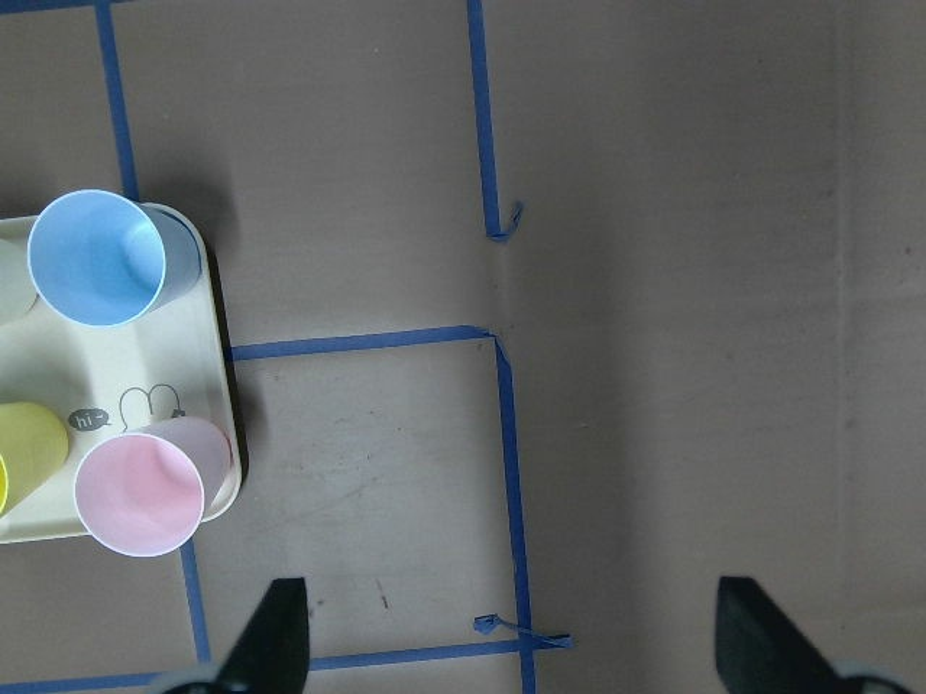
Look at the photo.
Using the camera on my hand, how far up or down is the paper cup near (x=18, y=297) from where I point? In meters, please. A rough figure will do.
up by 0.06 metres
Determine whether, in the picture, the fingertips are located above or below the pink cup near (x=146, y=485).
below
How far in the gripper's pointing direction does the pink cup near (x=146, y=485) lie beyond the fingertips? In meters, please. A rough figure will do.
0.28 metres
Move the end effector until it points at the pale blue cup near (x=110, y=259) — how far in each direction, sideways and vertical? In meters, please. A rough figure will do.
left by 0.25 metres, then up by 0.08 metres
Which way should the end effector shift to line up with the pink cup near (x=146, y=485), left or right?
left
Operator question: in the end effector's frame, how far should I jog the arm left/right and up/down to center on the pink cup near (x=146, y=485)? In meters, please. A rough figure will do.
left by 0.23 metres, then down by 0.06 metres
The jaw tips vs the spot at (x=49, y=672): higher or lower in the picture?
higher
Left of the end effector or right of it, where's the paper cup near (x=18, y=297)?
left
